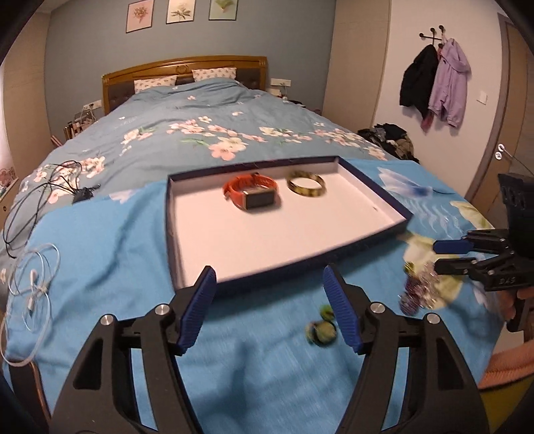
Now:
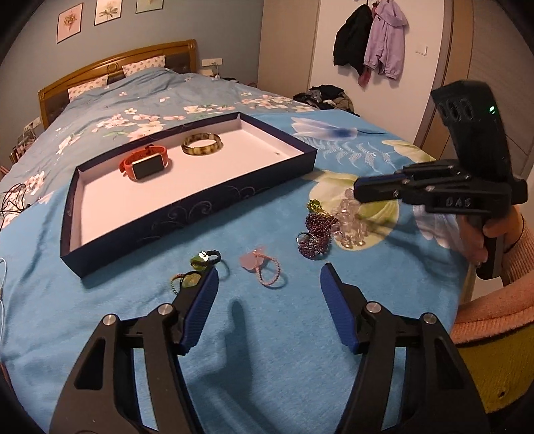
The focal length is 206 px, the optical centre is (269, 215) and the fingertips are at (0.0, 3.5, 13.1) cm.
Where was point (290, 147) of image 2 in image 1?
[391, 208]
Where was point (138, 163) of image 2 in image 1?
[252, 194]
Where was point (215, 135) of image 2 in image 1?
[318, 176]
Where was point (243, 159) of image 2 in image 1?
[349, 211]
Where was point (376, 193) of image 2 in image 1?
[452, 269]
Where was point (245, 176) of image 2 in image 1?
[368, 236]
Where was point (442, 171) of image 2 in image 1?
[495, 243]
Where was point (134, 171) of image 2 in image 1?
[246, 201]
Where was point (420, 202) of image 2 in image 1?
[481, 280]
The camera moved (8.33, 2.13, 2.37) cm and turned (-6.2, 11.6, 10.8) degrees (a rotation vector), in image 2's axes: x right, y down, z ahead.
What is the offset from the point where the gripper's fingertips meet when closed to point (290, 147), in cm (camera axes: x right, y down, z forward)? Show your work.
Same point in image 1: (391, 208)
Lens distortion: too large to triangulate
Estimated depth: about 27.7 cm
Right of the camera: about 3.0 cm
Down from the camera: about -9.5 cm
From the fingertips = (right, down, depth) - fingertips = (3.0, -9.5, 27.7) - (0.0, 3.5, 13.1) = (3.0, -13.0, 14.6) cm
Is that point where the fingertips would close? no
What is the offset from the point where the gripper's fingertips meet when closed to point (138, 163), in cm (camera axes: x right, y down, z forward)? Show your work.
Same point in image 1: (252, 194)
Lens distortion: too large to triangulate
Estimated depth: about 20.9 cm
Right of the camera: about -16.0 cm
Down from the camera: about -6.4 cm
From the fingertips = (right, down, depth) - fingertips = (-16.0, -6.4, 20.9) - (0.0, 3.5, 13.1) = (-16.0, -9.9, 7.8) cm
Is that point where the fingertips would close? no
